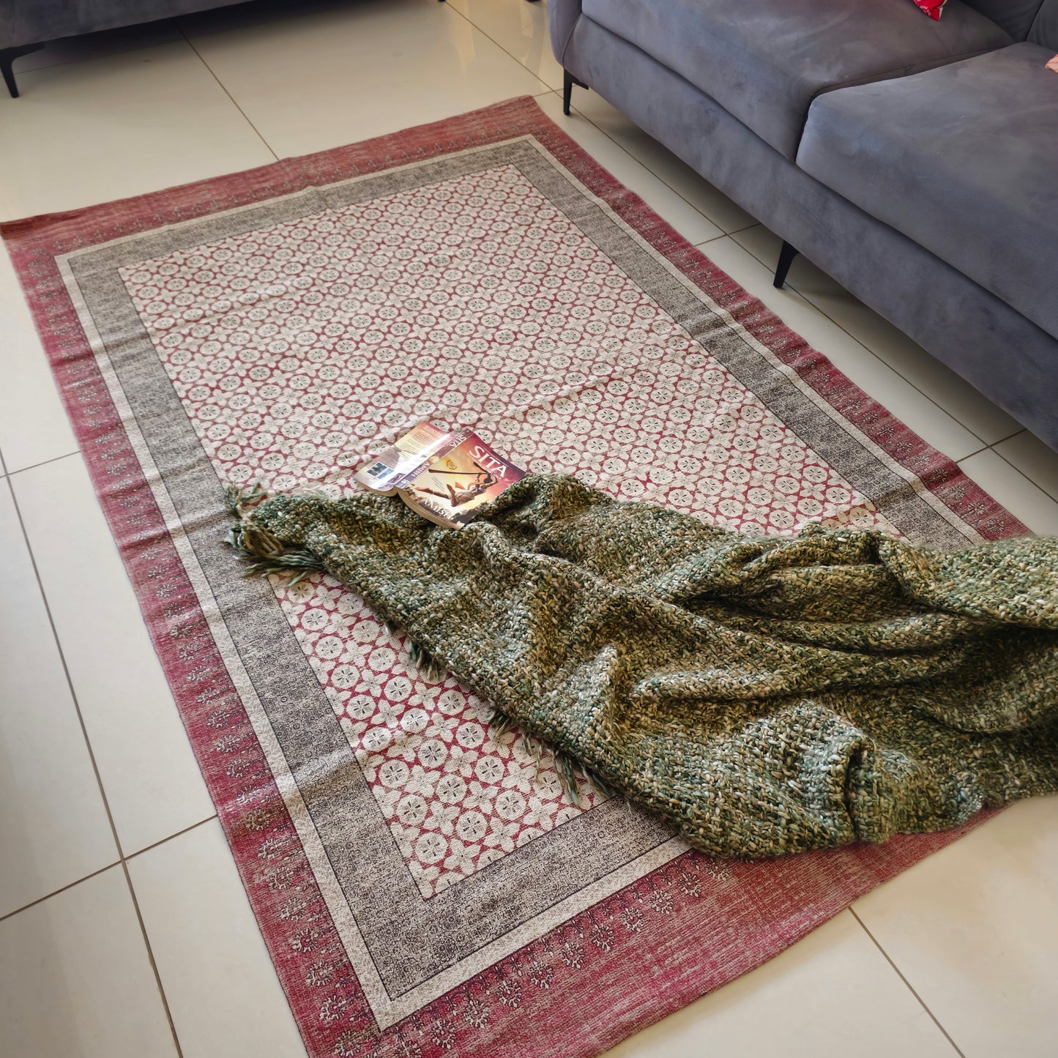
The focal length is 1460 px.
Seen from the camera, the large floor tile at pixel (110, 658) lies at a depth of 1.90 meters.
